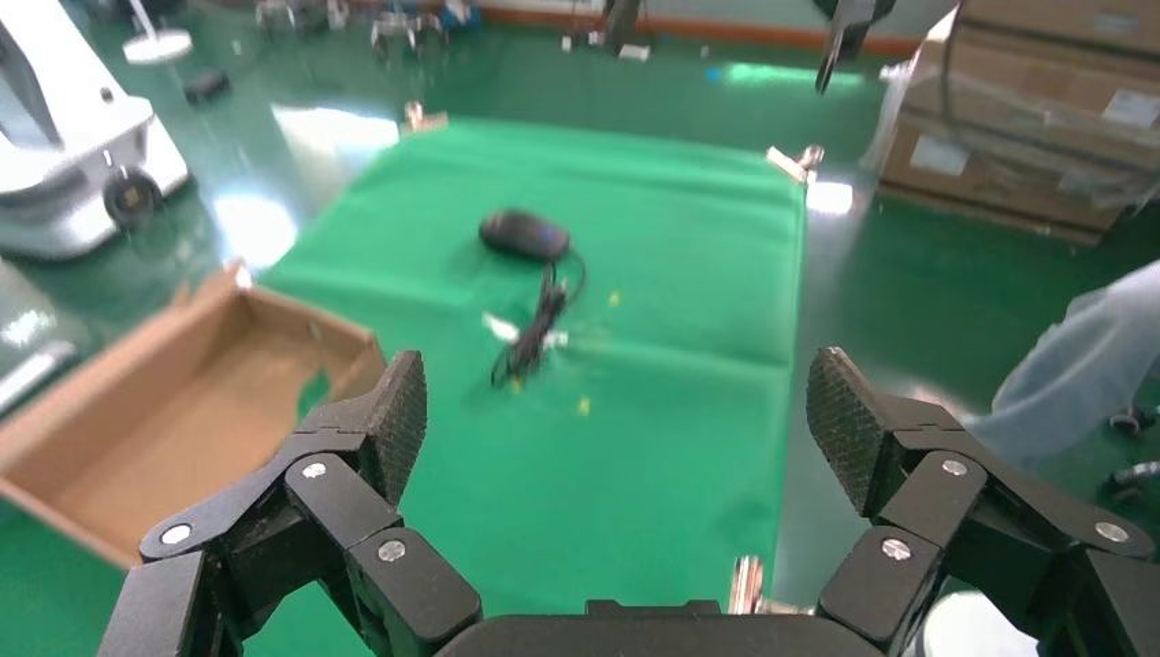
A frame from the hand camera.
Is the mouse small enough across to fit a 2 centimetres opening? no
Where along the depth axis is the box at (171,416), counting from the camera? I need it in cm. Reply in plain English. The box at (171,416) is at a depth of 53.8 centimetres.
I'm wondering how far the mouse at (517,232) is from the box at (171,416). I need it in cm. Reply in plain English. Measured in 3D, the distance from the box at (171,416) to the mouse at (517,232) is 38.0 centimetres.
Say the depth of the mouse. I need it in cm. Reply in plain English. Measured from the camera, the mouse is 66.7 centimetres away.
Guess the length of the mouse. I need it in cm. Reply in plain English. The overall length of the mouse works out to 10.3 centimetres.
